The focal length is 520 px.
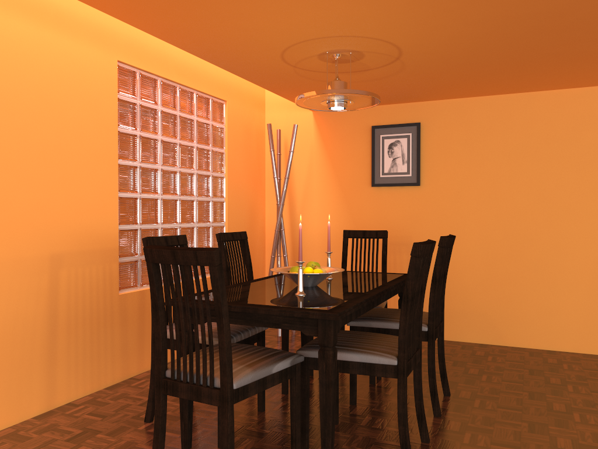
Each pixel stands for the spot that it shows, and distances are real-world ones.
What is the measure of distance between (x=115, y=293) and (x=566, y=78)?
288 cm

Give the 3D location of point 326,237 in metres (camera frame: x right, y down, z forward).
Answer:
(0.21, 0.10, 4.07)

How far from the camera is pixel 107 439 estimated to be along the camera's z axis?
6.79 feet

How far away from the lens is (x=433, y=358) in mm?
2311

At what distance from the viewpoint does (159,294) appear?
163cm

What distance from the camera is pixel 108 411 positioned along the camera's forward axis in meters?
2.36

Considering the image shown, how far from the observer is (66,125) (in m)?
2.45

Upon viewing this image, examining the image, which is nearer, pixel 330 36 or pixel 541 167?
pixel 330 36

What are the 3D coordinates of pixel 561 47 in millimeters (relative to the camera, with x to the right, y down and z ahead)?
(1281, -865, 2528)

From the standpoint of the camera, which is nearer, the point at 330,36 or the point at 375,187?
the point at 330,36

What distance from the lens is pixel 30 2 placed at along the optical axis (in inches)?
89.2

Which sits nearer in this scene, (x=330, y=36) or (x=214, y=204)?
(x=330, y=36)

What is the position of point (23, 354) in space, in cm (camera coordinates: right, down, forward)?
(-119, 56, 225)

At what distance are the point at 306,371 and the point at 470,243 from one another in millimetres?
2123

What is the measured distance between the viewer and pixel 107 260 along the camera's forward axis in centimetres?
269

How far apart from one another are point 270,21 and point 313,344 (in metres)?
1.34

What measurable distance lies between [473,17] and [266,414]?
193 cm

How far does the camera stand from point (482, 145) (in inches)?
141

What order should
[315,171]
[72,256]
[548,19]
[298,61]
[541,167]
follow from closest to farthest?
1. [548,19]
2. [72,256]
3. [298,61]
4. [541,167]
5. [315,171]

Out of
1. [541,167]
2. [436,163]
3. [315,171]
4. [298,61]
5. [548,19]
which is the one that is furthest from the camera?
[315,171]

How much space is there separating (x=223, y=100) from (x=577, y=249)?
259 cm

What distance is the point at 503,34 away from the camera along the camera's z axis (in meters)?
2.36

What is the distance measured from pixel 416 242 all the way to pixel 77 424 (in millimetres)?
1629
